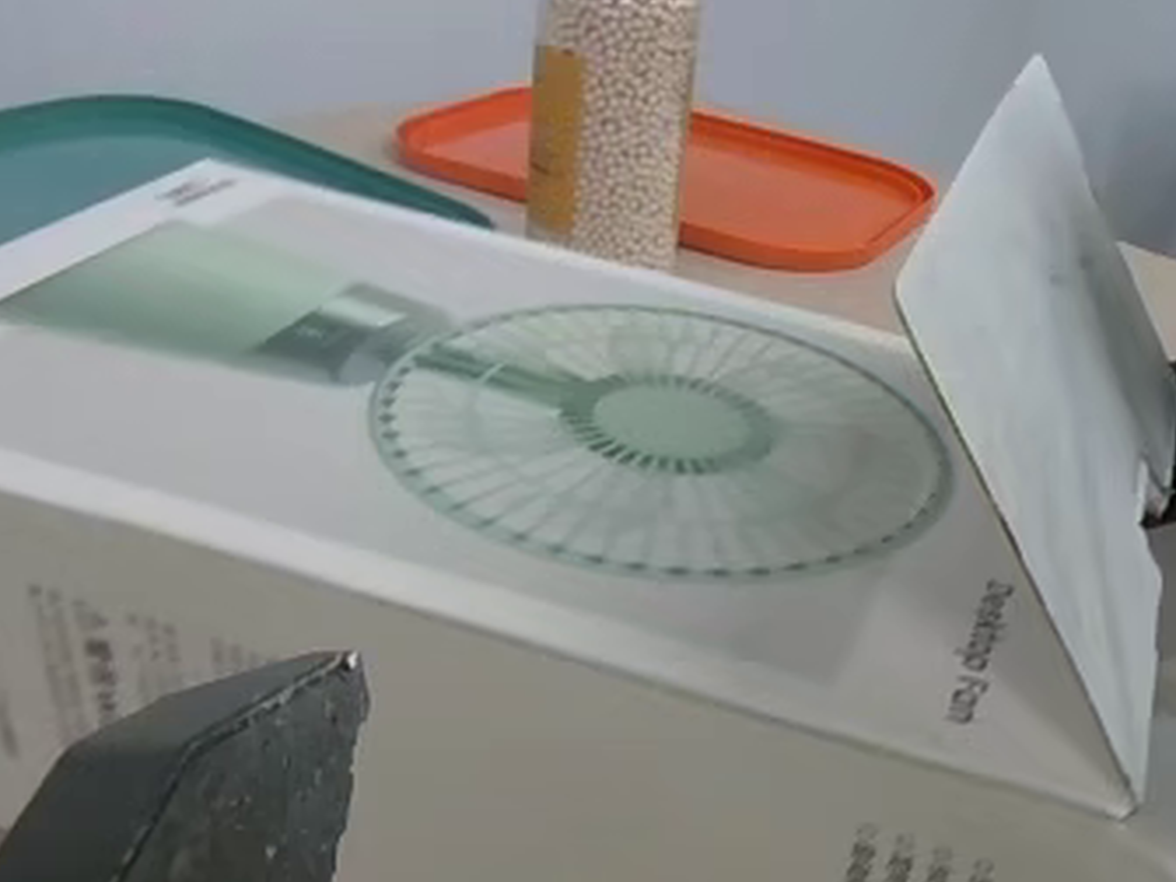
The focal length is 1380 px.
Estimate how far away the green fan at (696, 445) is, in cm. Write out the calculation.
Actual size ~ 10.4 cm
Edges: (371, 416), (949, 469)
Size in pixels = sqrt((949 - 371)**2 + (469 - 416)**2) = 580 px
Depth = focal length * actual size / size in pixels = 1380 * 10.4 / 580 = 24.7 cm
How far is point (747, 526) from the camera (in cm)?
23.0
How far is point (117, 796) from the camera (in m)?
0.069
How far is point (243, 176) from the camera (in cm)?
32.3
